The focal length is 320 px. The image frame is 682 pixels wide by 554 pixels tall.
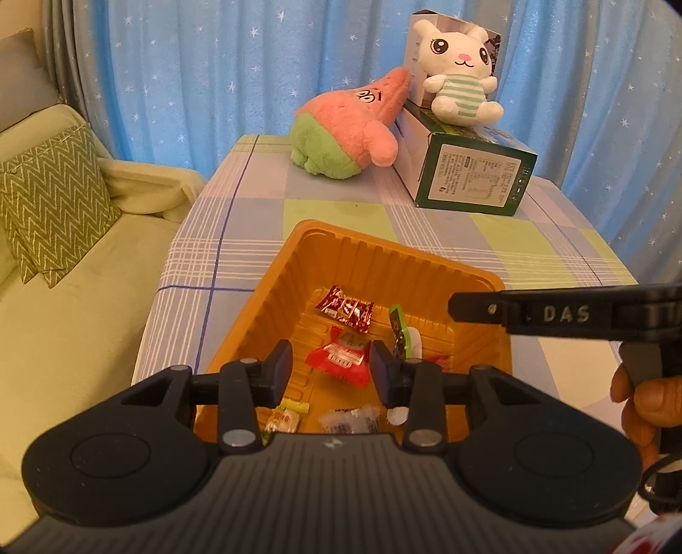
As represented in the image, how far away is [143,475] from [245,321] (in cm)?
18.2

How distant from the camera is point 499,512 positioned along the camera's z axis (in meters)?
0.036

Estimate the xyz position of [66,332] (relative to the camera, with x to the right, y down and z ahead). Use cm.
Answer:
(-66.9, 16.0, 57.6)

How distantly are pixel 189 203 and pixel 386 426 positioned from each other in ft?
2.886

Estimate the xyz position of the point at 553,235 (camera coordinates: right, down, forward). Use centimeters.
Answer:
(41.1, -6.2, 48.2)

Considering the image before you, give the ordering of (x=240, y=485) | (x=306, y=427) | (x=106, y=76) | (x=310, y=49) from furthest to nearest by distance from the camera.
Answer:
1. (x=106, y=76)
2. (x=310, y=49)
3. (x=306, y=427)
4. (x=240, y=485)

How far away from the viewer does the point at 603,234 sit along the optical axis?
776mm

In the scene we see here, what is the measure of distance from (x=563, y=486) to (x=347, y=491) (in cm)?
4.1

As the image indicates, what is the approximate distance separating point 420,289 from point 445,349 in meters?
0.066

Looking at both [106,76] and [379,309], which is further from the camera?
[106,76]

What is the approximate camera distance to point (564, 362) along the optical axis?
0.961 feet

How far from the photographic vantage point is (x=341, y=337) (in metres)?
0.264

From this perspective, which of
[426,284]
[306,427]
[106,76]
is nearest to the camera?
[306,427]

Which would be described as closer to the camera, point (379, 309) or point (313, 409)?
point (313, 409)

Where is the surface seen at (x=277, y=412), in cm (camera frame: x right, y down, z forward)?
(-4.2, 11.1, 22.6)

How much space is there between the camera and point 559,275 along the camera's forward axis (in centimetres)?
40.2

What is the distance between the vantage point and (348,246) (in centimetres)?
30.8

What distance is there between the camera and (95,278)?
2.344 feet

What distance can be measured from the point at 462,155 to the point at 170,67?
91.1 centimetres

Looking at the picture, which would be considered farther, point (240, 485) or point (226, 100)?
point (226, 100)

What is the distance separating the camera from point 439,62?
0.380 m

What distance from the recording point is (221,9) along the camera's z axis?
604 mm

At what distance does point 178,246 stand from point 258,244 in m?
0.101
